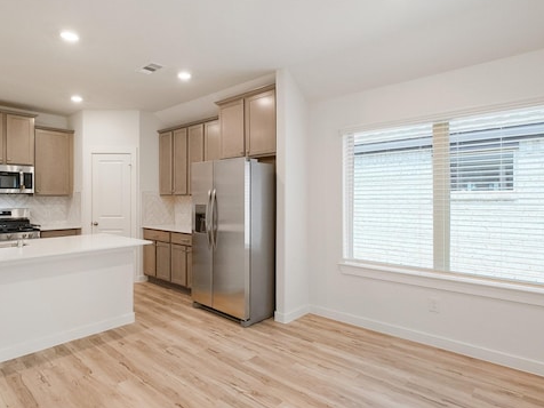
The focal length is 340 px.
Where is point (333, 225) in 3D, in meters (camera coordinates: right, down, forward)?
(0.66, 0.24, 3.88)

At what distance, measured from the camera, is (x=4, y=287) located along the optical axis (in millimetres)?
2599

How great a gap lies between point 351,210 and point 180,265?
7.95ft

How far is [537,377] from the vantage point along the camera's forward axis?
2.80 m

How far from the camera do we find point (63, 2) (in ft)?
7.31

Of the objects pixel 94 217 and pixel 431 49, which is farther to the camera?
pixel 94 217

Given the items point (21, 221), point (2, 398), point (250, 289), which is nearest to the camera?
point (2, 398)

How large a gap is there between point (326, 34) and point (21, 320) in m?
3.54

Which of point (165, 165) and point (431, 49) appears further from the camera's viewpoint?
point (165, 165)

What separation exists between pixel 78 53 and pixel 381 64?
9.34 ft

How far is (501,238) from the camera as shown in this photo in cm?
306

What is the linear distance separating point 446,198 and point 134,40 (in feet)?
10.2

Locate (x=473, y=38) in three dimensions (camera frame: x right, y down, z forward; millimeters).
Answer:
(1554, -1294, 2837)

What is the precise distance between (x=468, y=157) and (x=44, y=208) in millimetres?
5764

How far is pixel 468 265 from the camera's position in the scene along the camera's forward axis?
3193 millimetres

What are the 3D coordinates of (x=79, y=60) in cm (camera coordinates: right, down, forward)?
(-192, -143, 320)

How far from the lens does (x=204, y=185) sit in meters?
3.90

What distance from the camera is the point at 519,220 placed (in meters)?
2.97

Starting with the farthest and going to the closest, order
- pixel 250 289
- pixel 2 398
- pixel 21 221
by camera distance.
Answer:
pixel 21 221, pixel 250 289, pixel 2 398

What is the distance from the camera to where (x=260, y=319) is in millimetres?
3702

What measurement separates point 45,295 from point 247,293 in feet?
6.20

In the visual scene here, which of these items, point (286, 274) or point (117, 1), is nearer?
point (117, 1)

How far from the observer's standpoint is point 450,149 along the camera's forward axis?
326cm
